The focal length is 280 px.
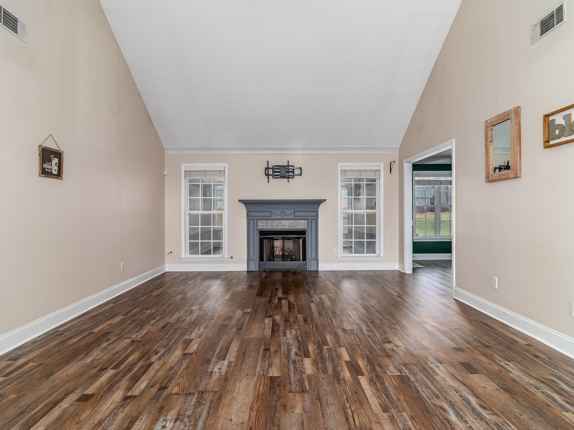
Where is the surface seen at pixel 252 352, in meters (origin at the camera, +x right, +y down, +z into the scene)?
(-0.30, 1.17, 2.37)

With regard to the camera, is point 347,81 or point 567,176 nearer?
point 567,176

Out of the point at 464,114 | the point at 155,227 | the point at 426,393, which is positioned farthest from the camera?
the point at 155,227

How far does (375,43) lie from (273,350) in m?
4.30

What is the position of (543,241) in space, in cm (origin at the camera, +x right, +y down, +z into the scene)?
(240, 25, 264)

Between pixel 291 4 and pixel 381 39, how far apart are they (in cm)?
138

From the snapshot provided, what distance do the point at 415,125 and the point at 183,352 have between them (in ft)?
16.6

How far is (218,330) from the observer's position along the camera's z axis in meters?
2.83

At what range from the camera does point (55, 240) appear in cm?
297

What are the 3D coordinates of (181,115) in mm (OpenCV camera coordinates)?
(-1956, -1838, 5171)

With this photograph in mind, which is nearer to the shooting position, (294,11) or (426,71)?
(294,11)

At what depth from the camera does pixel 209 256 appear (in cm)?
590

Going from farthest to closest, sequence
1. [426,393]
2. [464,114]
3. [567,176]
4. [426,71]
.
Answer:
1. [426,71]
2. [464,114]
3. [567,176]
4. [426,393]

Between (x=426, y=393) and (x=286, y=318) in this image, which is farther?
(x=286, y=318)

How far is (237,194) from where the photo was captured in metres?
5.92

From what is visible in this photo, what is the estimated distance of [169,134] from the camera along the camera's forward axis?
554cm

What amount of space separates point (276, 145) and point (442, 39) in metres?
3.20

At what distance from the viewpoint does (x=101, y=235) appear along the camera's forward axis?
371cm

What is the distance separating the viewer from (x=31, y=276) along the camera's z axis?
268 cm

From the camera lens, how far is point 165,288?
4.44 meters

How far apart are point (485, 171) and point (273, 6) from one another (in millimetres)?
3408

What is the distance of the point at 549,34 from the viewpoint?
255cm

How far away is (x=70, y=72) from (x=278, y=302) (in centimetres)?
369
